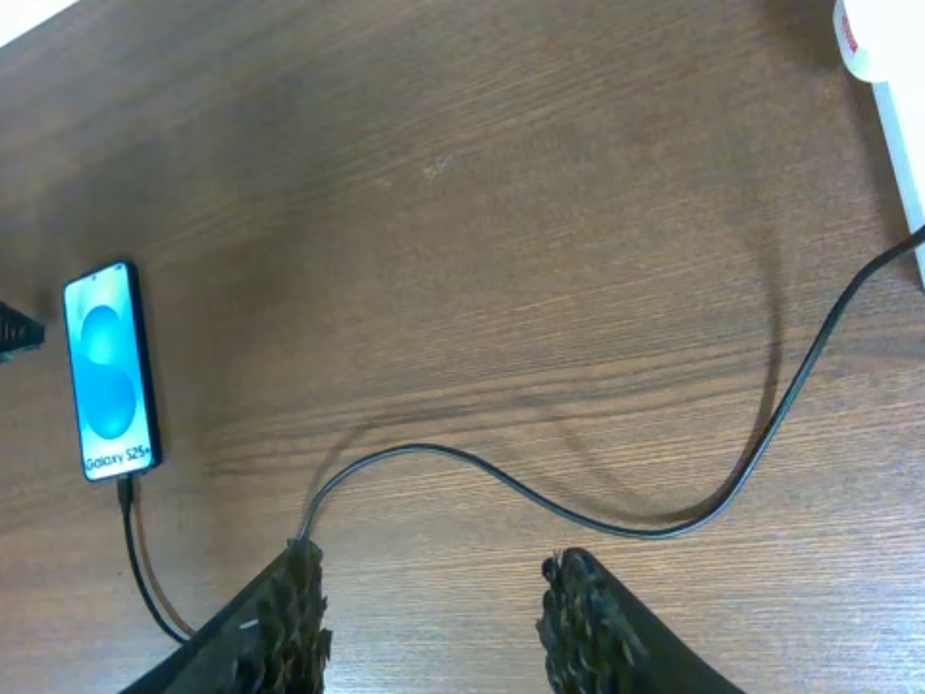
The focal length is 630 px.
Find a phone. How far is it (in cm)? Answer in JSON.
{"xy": [105, 319], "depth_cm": 47.6}
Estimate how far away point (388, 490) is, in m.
0.39
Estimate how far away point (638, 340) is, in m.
0.34
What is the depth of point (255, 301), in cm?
43.4
